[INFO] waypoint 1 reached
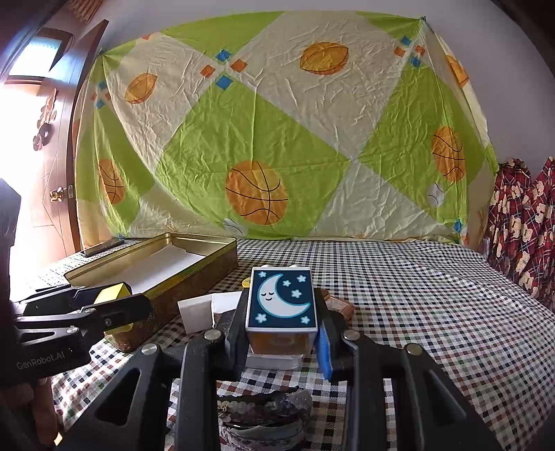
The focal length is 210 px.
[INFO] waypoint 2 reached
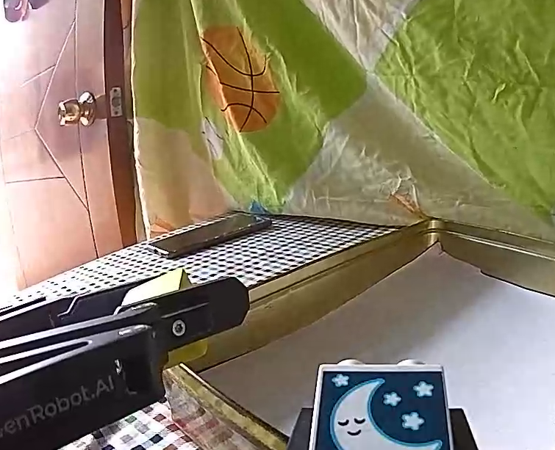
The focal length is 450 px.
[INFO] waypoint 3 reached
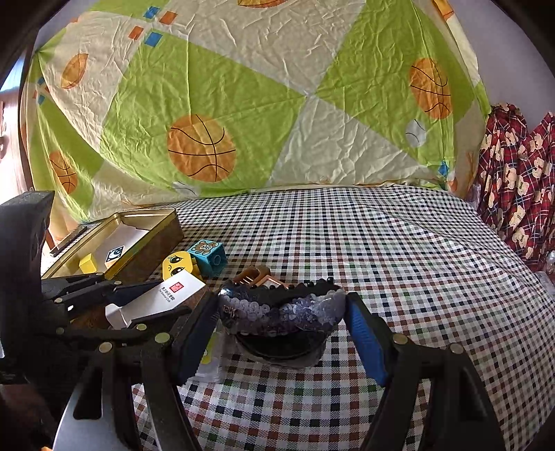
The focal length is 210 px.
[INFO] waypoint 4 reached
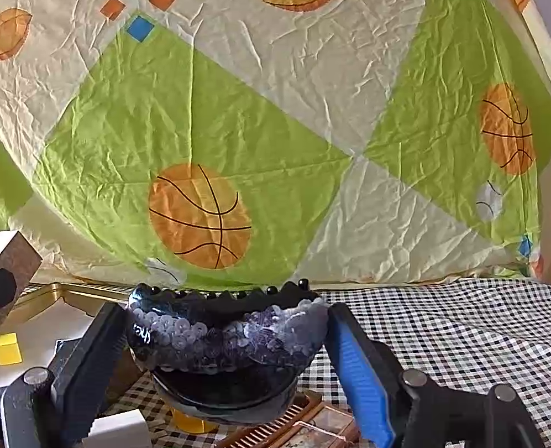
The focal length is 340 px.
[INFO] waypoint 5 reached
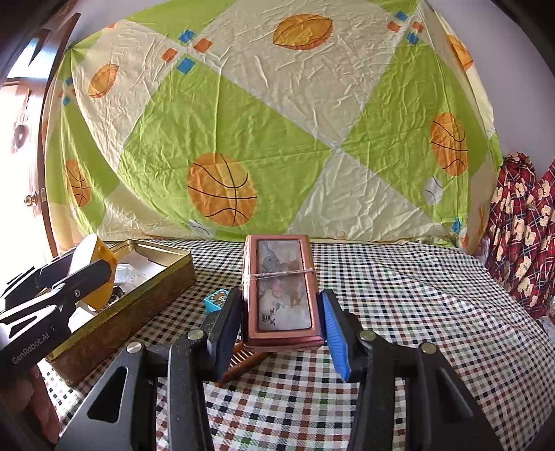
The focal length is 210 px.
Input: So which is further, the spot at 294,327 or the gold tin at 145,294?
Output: the gold tin at 145,294
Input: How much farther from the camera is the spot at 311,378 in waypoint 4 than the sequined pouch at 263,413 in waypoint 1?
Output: 0.201 m
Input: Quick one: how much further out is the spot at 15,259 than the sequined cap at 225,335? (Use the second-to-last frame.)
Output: about 0.033 m
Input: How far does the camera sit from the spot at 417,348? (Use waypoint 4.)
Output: about 0.341 m
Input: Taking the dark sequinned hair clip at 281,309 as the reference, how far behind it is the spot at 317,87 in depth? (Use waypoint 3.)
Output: about 0.233 m
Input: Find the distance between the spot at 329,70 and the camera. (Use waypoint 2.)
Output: about 0.548 m
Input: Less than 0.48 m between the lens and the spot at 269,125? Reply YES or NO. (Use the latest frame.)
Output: YES
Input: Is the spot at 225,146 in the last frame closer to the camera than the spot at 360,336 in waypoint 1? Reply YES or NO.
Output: NO
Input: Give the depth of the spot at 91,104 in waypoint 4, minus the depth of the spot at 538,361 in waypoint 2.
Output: 0.220 m
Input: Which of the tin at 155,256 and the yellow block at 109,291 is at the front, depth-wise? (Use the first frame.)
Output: the yellow block
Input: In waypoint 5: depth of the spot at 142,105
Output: about 0.354 m
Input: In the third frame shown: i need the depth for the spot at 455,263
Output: about 0.214 m
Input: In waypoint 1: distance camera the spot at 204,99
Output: about 0.449 m
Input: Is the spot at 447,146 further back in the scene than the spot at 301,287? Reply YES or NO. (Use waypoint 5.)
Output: YES
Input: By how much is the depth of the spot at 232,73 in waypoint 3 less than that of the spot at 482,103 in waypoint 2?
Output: 0.112 m
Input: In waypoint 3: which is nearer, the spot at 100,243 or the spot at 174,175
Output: the spot at 100,243
